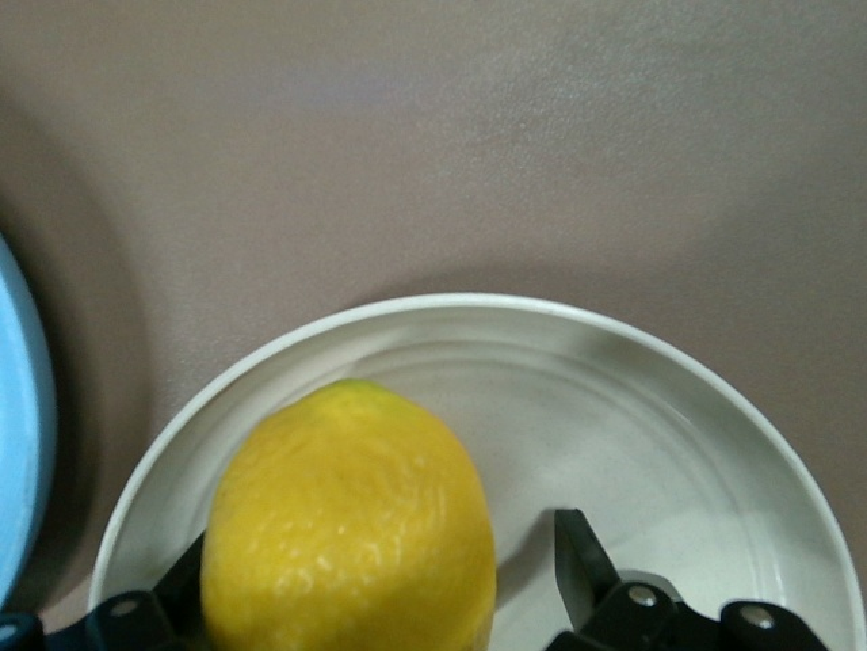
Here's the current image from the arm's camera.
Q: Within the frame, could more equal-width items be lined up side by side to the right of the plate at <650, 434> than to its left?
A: No.
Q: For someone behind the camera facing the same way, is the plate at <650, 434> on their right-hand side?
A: Yes.
